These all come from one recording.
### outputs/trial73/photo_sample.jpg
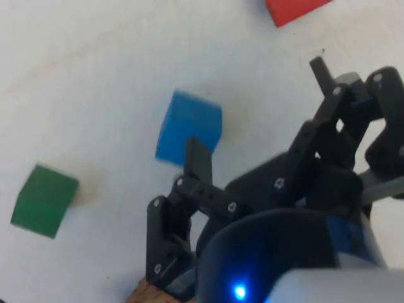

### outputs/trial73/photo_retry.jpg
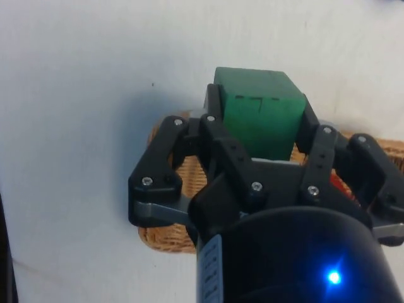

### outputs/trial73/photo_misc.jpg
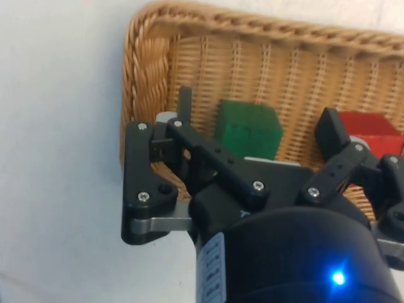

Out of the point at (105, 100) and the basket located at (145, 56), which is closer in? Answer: the basket located at (145, 56)
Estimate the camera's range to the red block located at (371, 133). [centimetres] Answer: 32.4 cm
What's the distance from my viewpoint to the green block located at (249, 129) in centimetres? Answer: 30.9 cm
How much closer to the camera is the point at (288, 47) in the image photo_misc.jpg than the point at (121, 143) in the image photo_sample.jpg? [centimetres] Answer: 7.7 cm
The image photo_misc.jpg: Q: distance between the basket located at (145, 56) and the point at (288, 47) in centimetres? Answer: 12.5 cm
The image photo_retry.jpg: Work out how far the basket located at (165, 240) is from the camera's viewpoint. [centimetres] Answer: 46.8 cm
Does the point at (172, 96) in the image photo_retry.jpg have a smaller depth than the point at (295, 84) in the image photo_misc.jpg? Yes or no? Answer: no
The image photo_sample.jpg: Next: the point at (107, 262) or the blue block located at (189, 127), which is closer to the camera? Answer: the blue block located at (189, 127)
